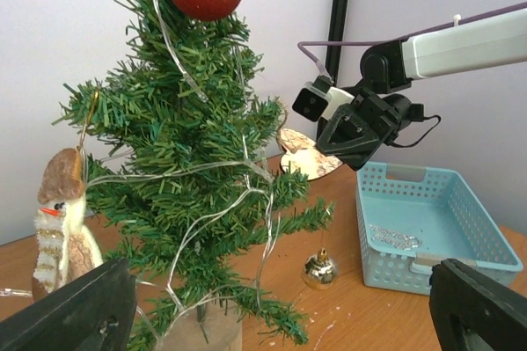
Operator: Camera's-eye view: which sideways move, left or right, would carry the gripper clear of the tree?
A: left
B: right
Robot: B
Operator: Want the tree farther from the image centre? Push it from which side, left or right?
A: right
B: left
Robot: A
